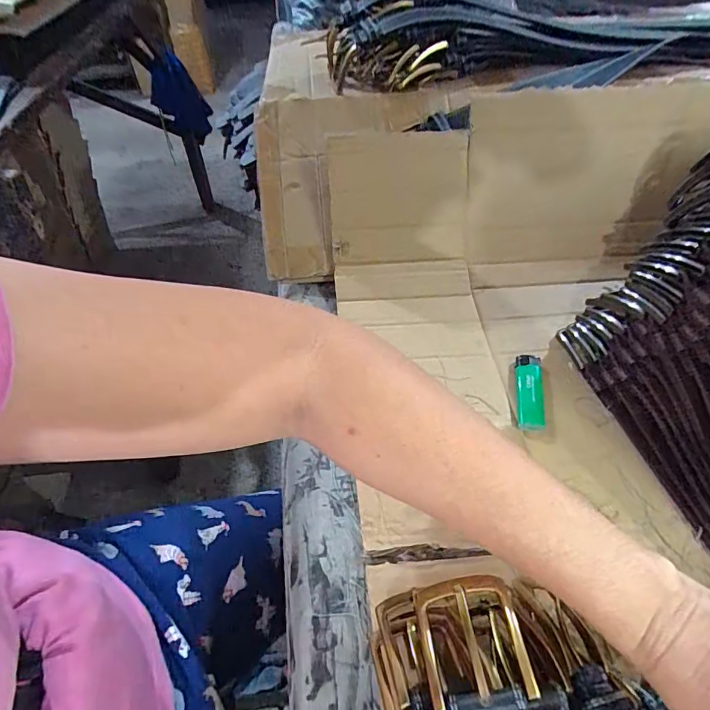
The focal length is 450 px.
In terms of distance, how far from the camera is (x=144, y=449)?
0.213 metres

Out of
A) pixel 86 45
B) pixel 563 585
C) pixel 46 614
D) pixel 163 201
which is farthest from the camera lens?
pixel 163 201

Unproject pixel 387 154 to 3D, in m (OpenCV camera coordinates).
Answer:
(0.035, -0.213, 0.480)

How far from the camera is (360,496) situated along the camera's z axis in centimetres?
35.1

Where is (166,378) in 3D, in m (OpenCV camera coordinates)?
(-0.080, 0.010, 0.192)

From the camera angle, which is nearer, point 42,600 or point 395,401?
point 395,401

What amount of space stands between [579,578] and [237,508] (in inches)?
14.34

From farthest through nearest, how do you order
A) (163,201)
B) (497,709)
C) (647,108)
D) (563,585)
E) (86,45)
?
(163,201), (86,45), (647,108), (563,585), (497,709)

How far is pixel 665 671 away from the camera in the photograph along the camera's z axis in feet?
0.655

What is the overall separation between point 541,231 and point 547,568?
396mm

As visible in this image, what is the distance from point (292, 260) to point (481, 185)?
0.225 meters

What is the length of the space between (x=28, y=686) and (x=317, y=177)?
470 millimetres

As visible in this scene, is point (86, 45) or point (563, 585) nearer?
point (563, 585)

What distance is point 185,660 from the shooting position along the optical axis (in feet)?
1.125

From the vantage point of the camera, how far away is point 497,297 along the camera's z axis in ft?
1.636

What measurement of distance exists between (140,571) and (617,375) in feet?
1.463

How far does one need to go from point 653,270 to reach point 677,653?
0.265 metres

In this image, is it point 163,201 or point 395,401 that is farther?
point 163,201

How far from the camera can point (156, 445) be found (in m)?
0.210

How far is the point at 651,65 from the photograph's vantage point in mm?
571

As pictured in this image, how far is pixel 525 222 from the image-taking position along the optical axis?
0.506 m

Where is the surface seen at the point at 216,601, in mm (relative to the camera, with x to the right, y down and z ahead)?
(-122, 219, 402)

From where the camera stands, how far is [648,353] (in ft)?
1.214
